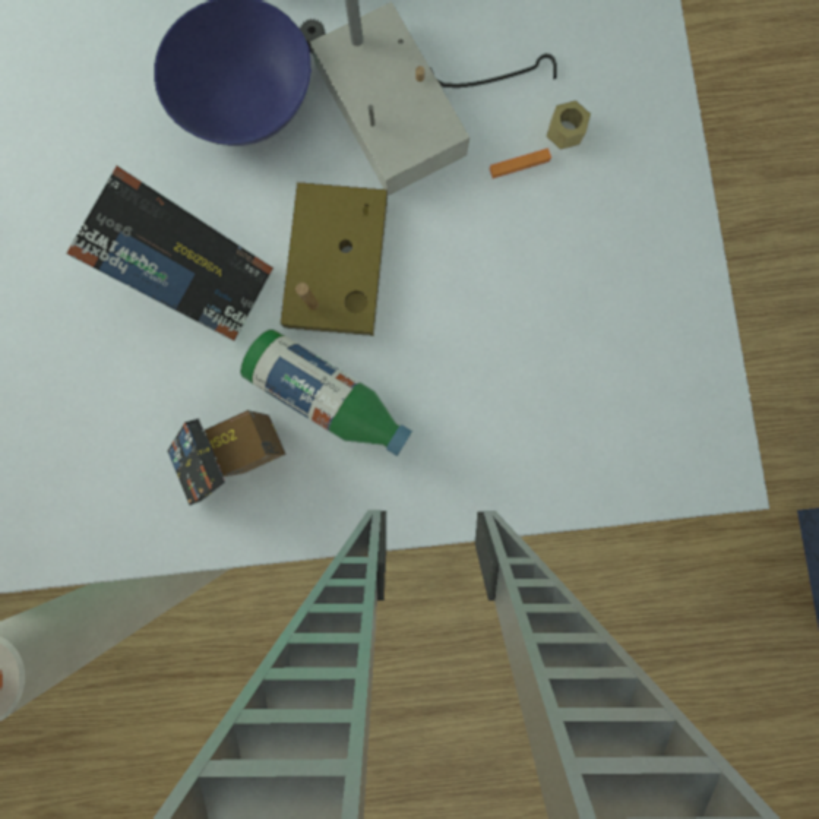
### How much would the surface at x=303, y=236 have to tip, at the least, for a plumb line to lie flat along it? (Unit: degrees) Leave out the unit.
90

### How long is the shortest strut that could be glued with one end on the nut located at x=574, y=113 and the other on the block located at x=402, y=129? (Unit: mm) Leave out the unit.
91

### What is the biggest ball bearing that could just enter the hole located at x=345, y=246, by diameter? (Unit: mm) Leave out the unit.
15

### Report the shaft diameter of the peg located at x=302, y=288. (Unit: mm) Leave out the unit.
12

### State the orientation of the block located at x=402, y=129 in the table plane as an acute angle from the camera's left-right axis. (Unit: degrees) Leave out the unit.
62

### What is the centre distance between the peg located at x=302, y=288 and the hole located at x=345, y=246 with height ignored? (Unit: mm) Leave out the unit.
71

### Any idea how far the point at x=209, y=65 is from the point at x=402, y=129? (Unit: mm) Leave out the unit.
236

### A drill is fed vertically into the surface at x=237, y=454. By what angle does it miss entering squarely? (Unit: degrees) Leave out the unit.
0

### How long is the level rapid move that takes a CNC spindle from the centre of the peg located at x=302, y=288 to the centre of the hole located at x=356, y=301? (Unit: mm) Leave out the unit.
45

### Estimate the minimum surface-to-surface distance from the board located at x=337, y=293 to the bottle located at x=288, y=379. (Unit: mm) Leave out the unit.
11

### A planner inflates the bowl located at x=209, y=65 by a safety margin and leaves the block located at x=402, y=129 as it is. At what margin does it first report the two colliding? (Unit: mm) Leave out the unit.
10

